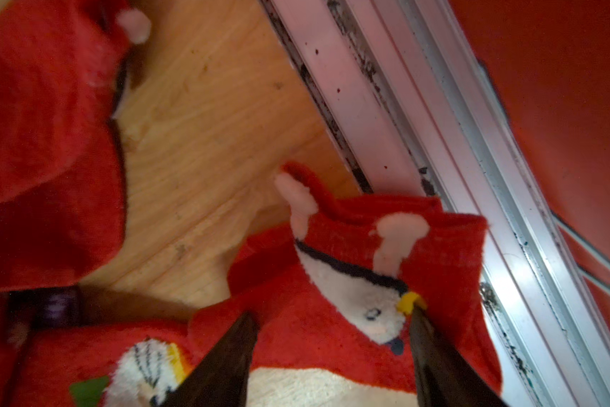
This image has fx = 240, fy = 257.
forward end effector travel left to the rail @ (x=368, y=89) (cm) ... 6
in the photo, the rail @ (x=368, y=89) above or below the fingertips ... above
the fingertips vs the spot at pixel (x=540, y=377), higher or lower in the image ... higher
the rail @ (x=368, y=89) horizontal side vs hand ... right
